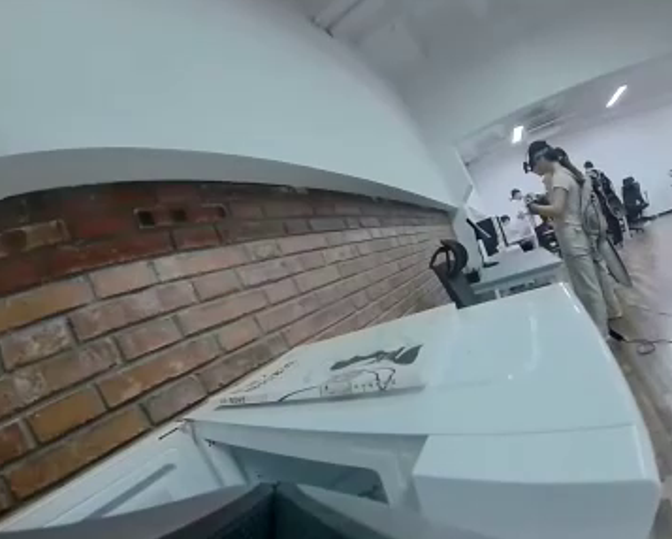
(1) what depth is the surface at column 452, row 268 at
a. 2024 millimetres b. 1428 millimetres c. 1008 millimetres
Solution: b. 1428 millimetres
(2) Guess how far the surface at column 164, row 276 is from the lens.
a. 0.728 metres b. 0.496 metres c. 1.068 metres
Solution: b. 0.496 metres
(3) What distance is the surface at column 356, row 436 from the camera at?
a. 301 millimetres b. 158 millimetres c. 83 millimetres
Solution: b. 158 millimetres
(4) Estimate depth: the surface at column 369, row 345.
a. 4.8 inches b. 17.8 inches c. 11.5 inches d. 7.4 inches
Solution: c. 11.5 inches
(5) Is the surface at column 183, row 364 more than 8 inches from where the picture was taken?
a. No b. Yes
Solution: b. Yes
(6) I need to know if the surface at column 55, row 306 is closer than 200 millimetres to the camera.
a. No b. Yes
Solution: a. No
